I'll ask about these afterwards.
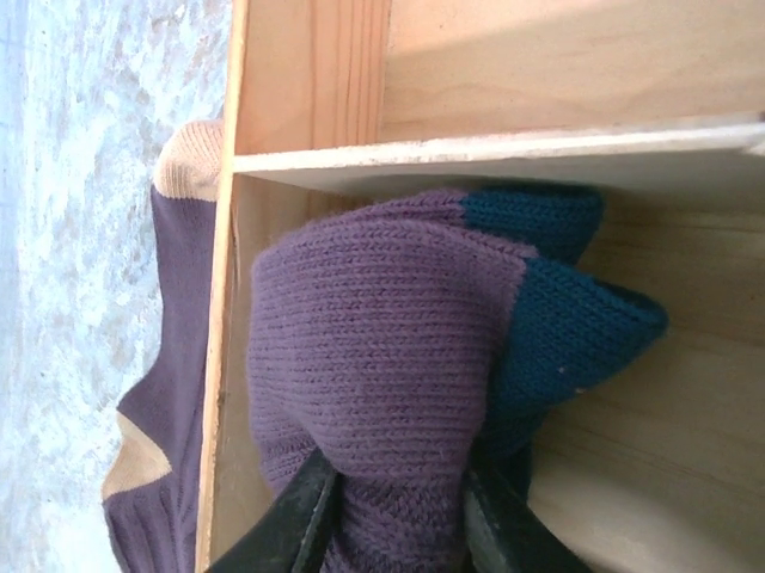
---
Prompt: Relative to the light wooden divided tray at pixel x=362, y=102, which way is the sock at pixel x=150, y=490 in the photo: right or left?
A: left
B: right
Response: A: left

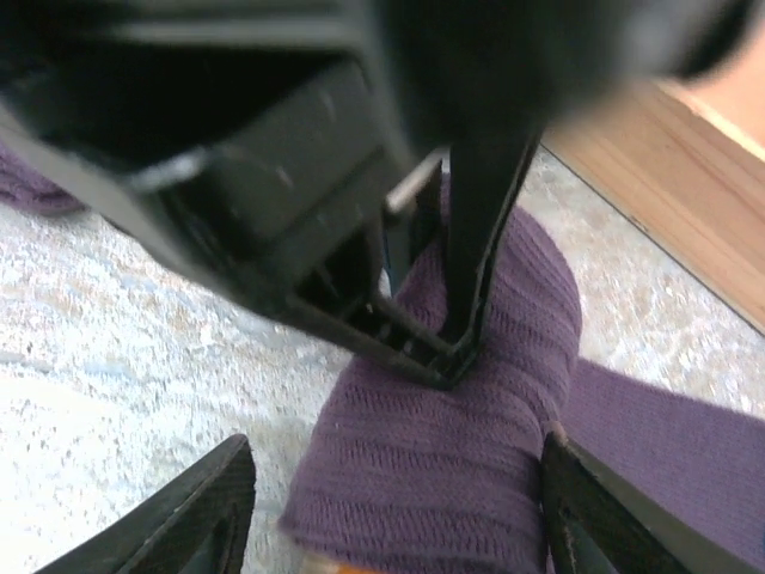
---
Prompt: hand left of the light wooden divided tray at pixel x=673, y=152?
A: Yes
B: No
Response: A: Yes

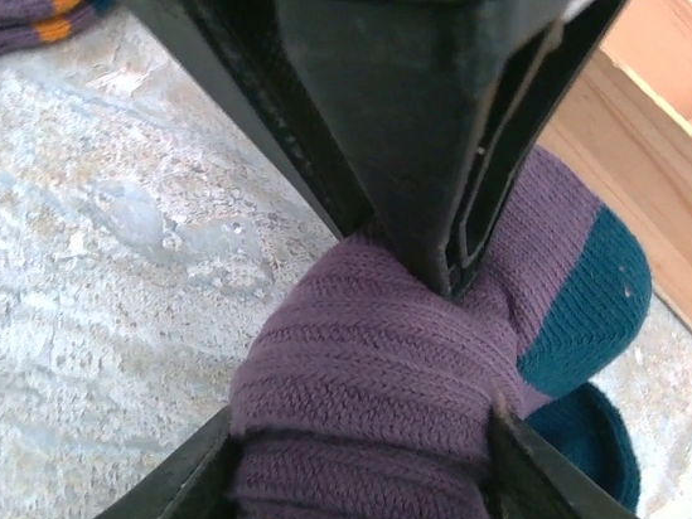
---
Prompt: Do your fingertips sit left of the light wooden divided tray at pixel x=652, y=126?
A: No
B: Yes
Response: B: Yes

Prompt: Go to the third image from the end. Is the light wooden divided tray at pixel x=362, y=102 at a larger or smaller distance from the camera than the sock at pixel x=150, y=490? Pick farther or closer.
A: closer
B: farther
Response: A: closer

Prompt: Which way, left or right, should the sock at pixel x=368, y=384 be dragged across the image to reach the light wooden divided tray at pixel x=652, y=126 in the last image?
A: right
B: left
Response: A: right

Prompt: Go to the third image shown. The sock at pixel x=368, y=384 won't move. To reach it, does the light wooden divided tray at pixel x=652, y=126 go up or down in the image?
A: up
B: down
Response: B: down

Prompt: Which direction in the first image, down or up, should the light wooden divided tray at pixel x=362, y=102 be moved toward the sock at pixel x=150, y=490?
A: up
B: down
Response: B: down

